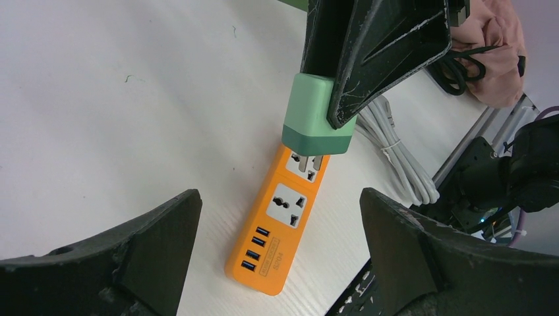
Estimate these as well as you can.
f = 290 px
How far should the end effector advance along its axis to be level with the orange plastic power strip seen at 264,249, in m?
about 0.016 meters

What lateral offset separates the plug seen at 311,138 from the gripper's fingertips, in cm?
1.8 centimeters right

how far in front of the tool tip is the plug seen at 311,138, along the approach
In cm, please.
about 3.1 centimeters

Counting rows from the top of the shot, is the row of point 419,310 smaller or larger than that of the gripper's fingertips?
larger

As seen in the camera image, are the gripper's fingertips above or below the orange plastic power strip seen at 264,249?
above

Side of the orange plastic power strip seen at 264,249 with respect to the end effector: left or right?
left

